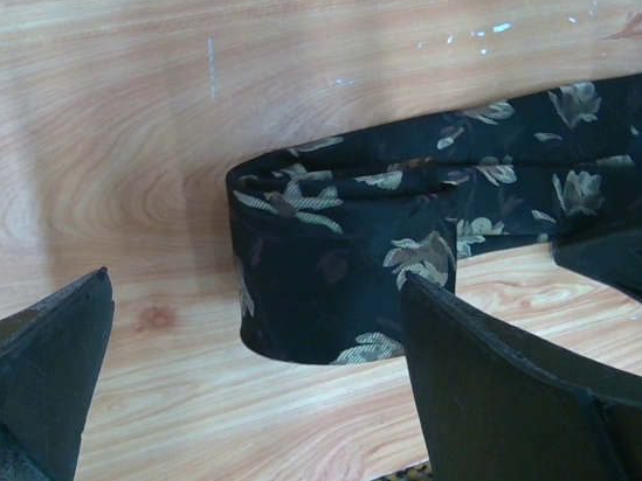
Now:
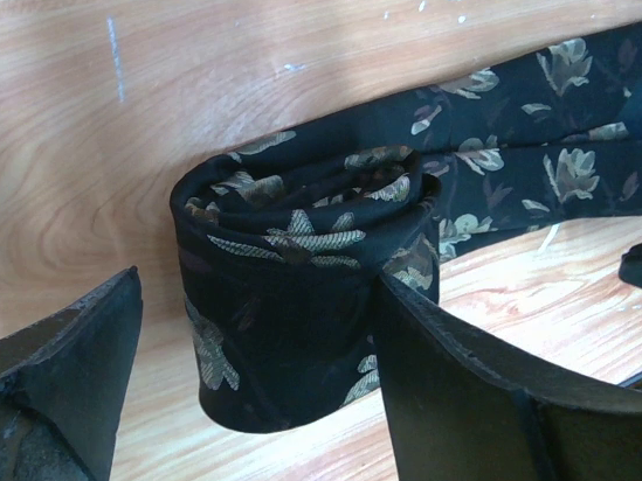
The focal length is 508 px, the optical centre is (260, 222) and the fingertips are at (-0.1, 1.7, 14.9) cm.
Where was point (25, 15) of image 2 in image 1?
[152, 34]
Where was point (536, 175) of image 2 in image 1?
[545, 191]
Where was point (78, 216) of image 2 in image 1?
[173, 182]
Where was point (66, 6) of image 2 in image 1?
[180, 29]
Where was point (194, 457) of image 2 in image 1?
[242, 388]
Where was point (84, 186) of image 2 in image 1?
[180, 159]
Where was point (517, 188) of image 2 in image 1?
[527, 200]
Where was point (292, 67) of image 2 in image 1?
[342, 81]
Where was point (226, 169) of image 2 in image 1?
[285, 160]
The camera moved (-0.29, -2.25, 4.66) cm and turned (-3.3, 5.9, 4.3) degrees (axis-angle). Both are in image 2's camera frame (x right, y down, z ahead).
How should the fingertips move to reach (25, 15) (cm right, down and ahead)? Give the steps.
Match in image 1: (152, 34)
Lens distortion: small
Without the rotation = (152, 34) rotated by (3.3, -5.9, -4.3) degrees = (77, 5)
Parallax in x = 77 - 25 = 52 px
Pixels from centre = 77 - 260 = -183 px
Depth = (focal length * move right - pixels from centre * move ahead) / parallax = (508 * (-0.29) - (-183) * 4.66) / 52 = (-147.32 - (-852.78)) / 52 = 705.46 / 52 = 13.6 cm
Right of the camera = (x - centre x) * depth / focal length = (25 - 260) * 13.6 / 508 = -6.3 cm
Down from the camera = (y - centre y) * depth / focal length = (15 - 222) * 13.6 / 508 = -5.5 cm
Offset = (right, down, depth) - fingertips = (-6.3, -5.5, 13.6) - (-0.1, 1.7, 14.9) = (-6.2, -7.2, -1.3) cm
If I closed now, would that point be between the fingertips? no
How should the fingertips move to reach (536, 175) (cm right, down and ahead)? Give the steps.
Match in image 1: (545, 191)
Lens distortion: small
Without the rotation = (545, 191) rotated by (3.3, -5.9, -4.3) degrees = (477, 145)
Parallax in x = 477 - 536 = -59 px
Pixels from centre = 477 - 260 = 217 px
Depth = (focal length * move right - pixels from centre * move ahead) / parallax = (508 * (-0.29) - 217 * 4.66) / (-59) = (-147.32 - 1011.22) / (-59) = -1158.54 / (-59) = 19.6 cm
Right of the camera = (x - centre x) * depth / focal length = (536 - 260) * 19.6 / 508 = 10.6 cm
Down from the camera = (y - centre y) * depth / focal length = (175 - 222) * 19.6 / 508 = -1.8 cm
Offset = (right, down, depth) - fingertips = (10.6, -1.8, 19.6) - (-0.1, 1.7, 14.9) = (10.7, -3.5, 4.7) cm
If I closed now, would that point be between the fingertips? no
